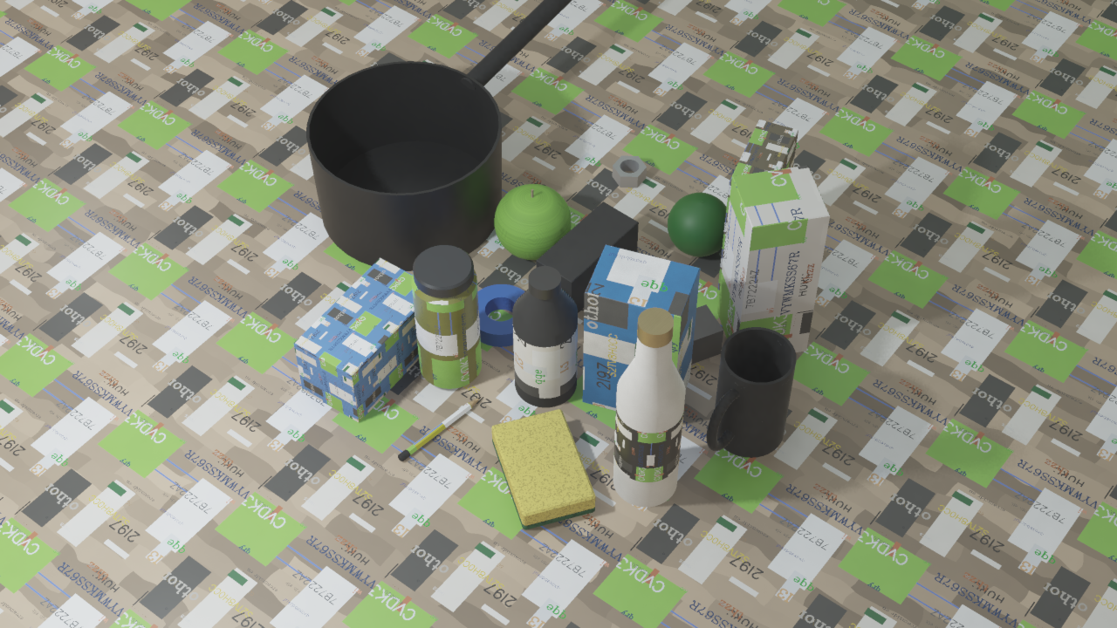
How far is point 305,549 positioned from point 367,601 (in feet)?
0.264

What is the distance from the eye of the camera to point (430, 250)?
5.126ft

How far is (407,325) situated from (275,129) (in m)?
0.387

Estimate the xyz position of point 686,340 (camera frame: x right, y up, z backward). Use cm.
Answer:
(11.9, -2.5, -156.4)

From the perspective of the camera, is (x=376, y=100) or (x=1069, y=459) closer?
(x=1069, y=459)

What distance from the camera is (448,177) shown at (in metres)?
1.832

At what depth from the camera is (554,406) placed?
5.357 ft

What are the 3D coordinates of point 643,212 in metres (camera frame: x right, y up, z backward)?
(0.091, 0.109, -1.804)

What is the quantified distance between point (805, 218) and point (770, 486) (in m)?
0.253

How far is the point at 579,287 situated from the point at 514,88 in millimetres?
348

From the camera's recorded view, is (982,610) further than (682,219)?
No

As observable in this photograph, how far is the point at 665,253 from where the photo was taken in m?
1.765

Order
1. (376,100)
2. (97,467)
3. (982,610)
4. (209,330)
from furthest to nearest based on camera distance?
1. (376,100)
2. (209,330)
3. (97,467)
4. (982,610)

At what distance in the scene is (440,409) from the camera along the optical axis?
1632 mm

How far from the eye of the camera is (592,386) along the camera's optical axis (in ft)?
5.293

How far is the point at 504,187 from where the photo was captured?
1.828m

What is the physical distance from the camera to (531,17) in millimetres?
1808
